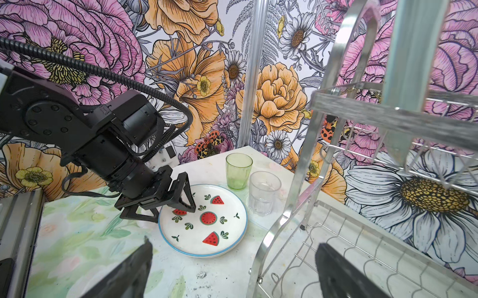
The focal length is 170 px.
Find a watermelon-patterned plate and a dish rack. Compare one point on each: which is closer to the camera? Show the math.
Watermelon-patterned plate: at (203, 233), depth ≈ 36.9 cm
Dish rack: at (316, 220), depth ≈ 46.3 cm
Comparison: 36.9 < 46.3
Closer: watermelon-patterned plate
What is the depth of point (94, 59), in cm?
42.1
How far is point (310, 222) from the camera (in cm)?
45.4
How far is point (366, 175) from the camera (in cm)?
48.9
